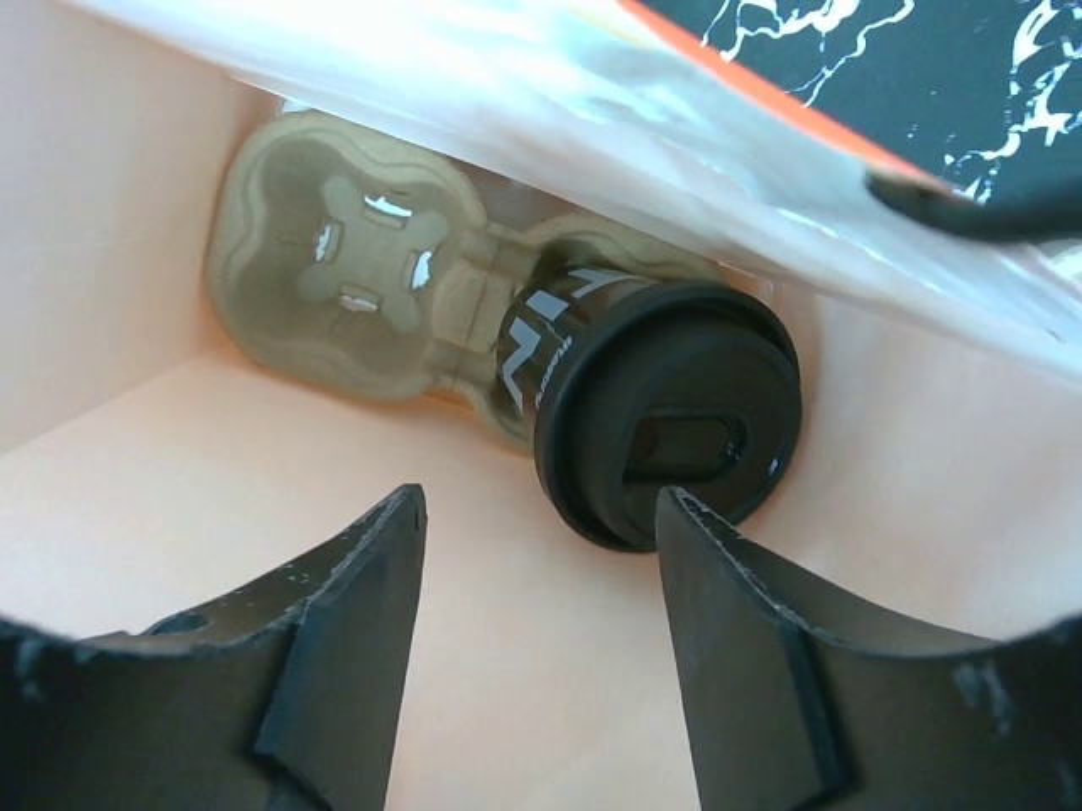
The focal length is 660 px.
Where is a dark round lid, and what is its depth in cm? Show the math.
Location: (678, 392)
Endpoints: (535, 457), (796, 370)
Size in pixels = sqrt((796 - 535)**2 + (457 - 370)**2) = 275 px
Real size ~ 8.3 cm
Depth = focal length * real size / size in pixels = 660 * 8.3 / 275 = 19.9 cm
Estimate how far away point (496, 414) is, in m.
0.28
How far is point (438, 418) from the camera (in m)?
0.29
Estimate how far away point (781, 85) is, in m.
0.29
